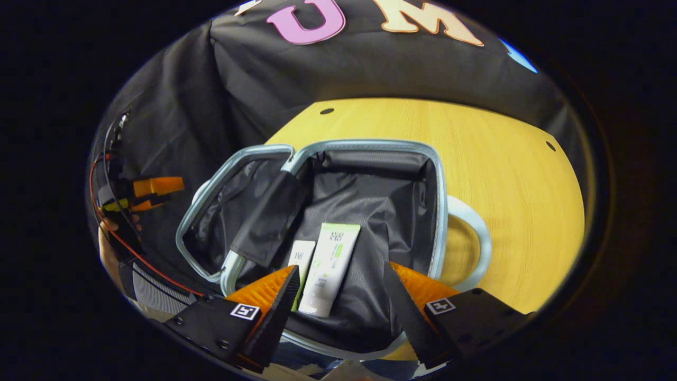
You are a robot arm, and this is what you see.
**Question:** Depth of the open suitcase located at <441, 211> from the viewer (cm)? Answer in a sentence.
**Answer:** The camera is separated from the open suitcase located at <441, 211> by 14.7 cm.

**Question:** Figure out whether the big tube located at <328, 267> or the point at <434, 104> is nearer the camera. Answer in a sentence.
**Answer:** When the point at <434, 104> and the big tube located at <328, 267> are compared by distance to the camera, the closer is the big tube located at <328, 267>.

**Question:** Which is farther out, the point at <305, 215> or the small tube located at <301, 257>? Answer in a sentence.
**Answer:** Given the point at <305, 215> and the small tube located at <301, 257>, the farther one from the lens is the point at <305, 215>.

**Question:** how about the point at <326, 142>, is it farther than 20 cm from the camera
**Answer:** yes

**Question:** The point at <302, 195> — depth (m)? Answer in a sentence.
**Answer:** Relative to the camera, the point at <302, 195> sits at a depth of 0.271 m.

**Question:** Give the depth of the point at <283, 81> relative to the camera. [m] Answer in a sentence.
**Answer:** Looking through the camera, the point at <283, 81> is about 0.515 m away.

